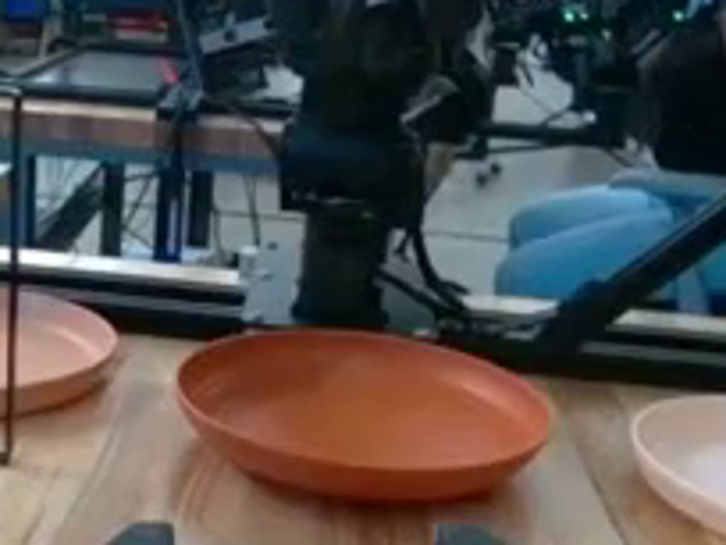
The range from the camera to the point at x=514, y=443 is 60.2 cm.
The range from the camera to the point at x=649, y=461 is 59.6 cm.
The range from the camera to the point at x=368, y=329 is 75.2 cm.
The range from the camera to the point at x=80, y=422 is 60.6 cm.
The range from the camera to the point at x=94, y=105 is 181.4 cm.
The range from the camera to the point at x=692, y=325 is 83.2 cm.
